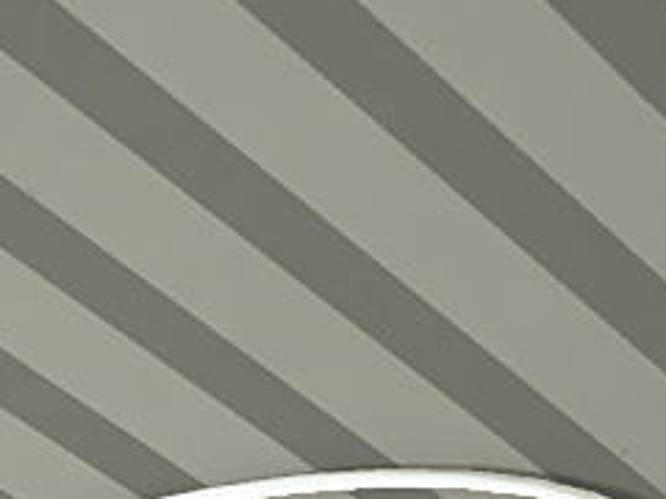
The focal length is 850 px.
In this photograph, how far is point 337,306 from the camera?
18.0cm

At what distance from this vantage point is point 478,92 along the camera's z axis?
15.9 cm

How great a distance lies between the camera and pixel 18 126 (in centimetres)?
17.3

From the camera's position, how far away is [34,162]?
17.6 centimetres

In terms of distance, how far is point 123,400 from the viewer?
19.6cm

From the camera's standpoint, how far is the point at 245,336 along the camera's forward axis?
0.186 m

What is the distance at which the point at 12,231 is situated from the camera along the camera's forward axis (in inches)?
7.18

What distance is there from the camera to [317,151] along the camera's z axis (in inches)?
6.59
